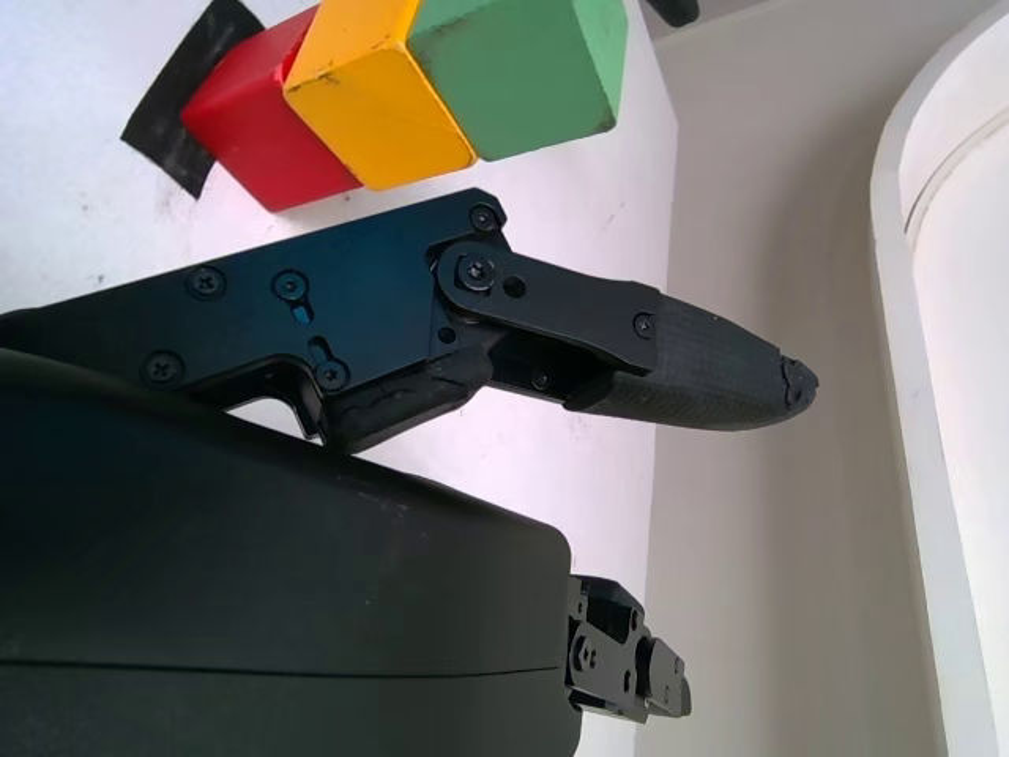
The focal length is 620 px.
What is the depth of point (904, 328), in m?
0.520
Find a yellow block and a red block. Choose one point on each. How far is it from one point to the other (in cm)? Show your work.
Yellow block: at (355, 85), depth ≈ 18.3 cm
Red block: at (240, 117), depth ≈ 20.7 cm
Offset across the image ≈ 4.5 cm
Depth offset = 20.7 - 18.3 = 2.4 cm
Straight-line distance = √(offset across the image² + depth offset²) = √(4.5² + 2.4²) = 5.1 cm
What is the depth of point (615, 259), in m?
0.651
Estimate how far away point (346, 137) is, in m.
0.202
